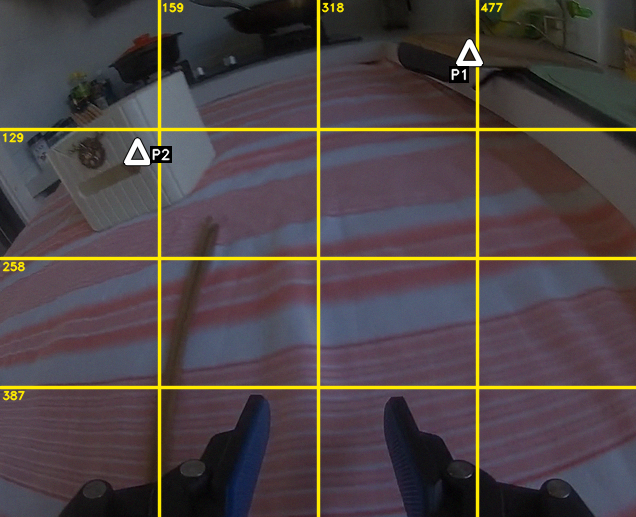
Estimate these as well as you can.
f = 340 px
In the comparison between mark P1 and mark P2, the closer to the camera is mark P2.
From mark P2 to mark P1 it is 389 millimetres.
